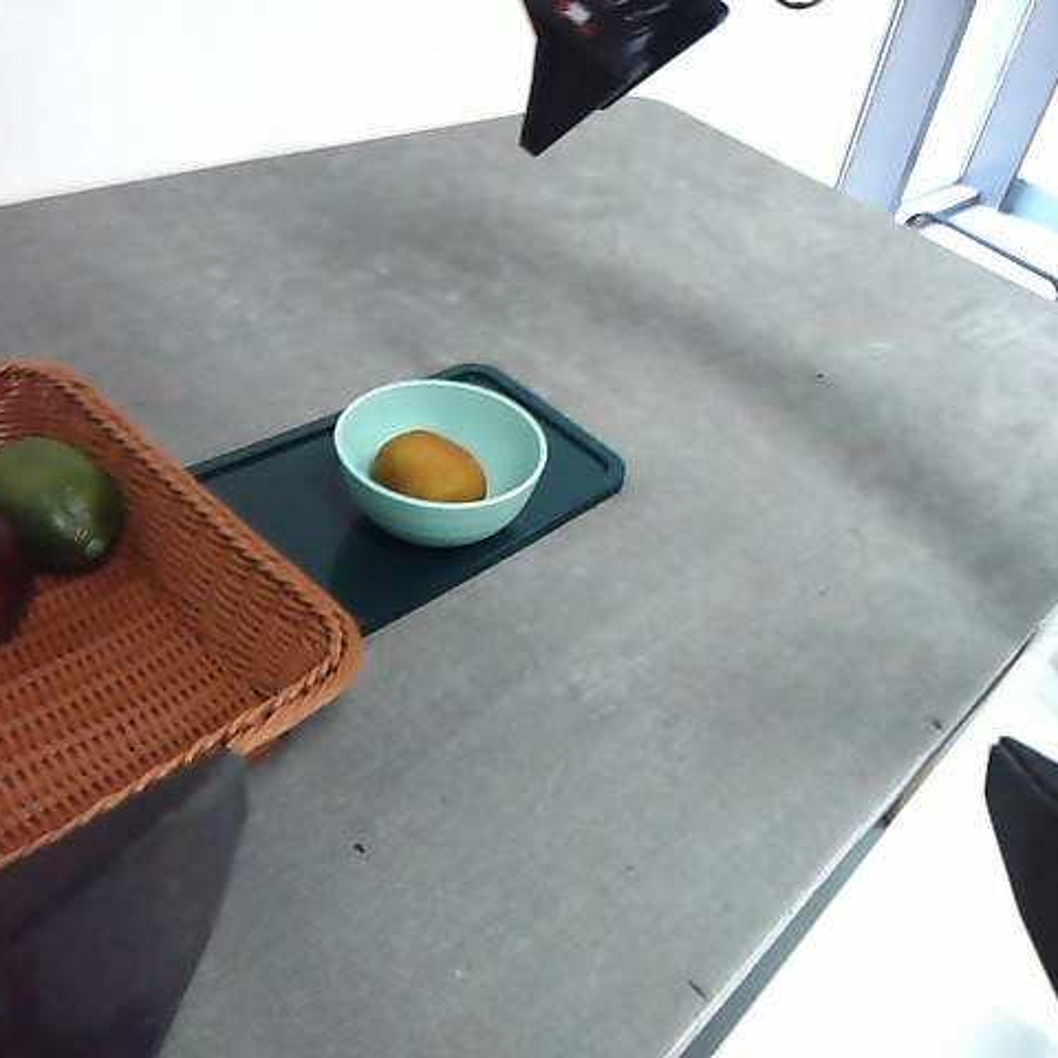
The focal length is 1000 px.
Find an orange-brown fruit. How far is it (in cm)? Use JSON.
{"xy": [430, 466], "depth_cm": 57.4}
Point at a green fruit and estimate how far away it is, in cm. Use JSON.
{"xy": [56, 499], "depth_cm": 48.3}
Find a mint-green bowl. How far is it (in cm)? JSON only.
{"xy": [477, 512], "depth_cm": 55.8}
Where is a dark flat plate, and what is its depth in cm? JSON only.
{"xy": [294, 499], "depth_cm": 60.2}
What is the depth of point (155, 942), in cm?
10.2
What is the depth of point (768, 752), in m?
0.527
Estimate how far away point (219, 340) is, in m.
0.708
